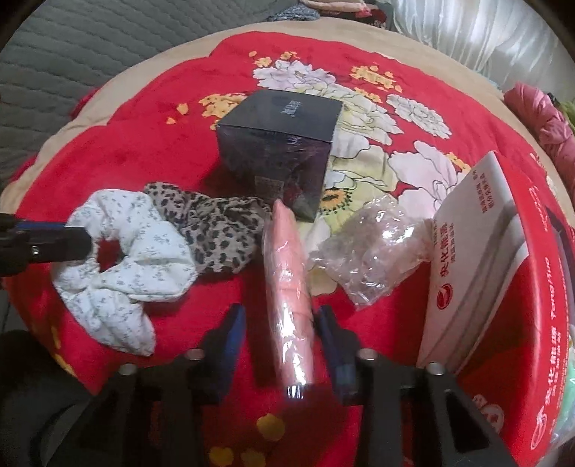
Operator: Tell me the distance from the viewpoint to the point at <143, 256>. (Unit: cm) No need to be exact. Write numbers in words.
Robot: ten centimetres
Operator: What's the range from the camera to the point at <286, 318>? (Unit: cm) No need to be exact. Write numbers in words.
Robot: ten centimetres
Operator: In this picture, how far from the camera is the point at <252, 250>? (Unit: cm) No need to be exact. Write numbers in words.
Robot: fourteen centimetres
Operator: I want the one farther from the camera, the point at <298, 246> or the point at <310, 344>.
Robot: the point at <298, 246>
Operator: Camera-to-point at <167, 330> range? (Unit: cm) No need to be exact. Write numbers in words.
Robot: eleven centimetres
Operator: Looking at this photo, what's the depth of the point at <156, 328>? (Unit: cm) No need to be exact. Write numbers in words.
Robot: eleven centimetres
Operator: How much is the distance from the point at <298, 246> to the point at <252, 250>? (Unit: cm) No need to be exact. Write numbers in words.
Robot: three centimetres
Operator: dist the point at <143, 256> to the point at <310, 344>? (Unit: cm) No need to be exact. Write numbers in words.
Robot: nine centimetres
